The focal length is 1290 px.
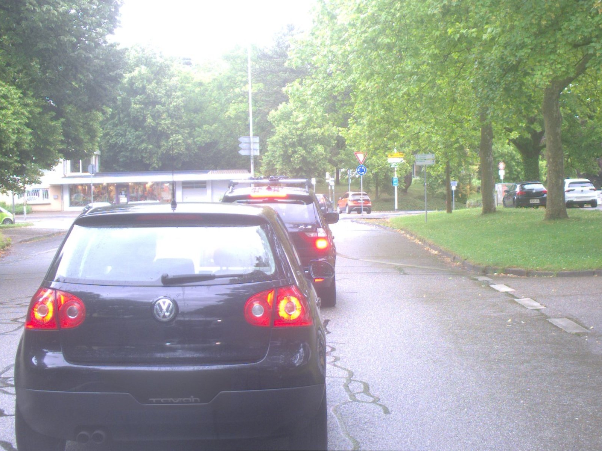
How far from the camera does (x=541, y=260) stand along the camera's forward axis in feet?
81.9

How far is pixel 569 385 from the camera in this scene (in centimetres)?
1067

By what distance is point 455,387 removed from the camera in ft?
33.9

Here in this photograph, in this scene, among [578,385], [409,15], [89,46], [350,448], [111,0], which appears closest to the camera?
[350,448]

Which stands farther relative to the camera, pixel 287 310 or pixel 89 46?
pixel 89 46

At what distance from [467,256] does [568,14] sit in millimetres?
8415

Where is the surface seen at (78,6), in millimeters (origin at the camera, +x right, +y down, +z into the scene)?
(-4936, -4844, 28673)

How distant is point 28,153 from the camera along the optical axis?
196 feet

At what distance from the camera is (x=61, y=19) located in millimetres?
28272

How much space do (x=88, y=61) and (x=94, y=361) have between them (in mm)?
24558

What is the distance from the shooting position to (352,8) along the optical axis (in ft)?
133

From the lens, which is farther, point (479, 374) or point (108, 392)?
point (479, 374)

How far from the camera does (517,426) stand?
8.67 m

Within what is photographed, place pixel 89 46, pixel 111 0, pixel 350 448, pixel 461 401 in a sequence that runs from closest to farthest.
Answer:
pixel 350 448 < pixel 461 401 < pixel 89 46 < pixel 111 0

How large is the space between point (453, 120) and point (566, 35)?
105ft

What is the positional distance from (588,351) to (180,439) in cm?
714

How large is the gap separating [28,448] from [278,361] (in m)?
1.43

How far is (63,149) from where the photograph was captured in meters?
60.0

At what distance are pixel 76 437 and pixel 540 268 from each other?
60.1ft

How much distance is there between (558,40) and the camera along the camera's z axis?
22.9 m

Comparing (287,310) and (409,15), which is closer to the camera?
(287,310)

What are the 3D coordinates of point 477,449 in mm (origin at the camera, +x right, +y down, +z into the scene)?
(1073, 1356, 7835)

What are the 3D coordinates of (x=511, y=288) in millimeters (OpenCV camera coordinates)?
(3394, 1008, 20726)
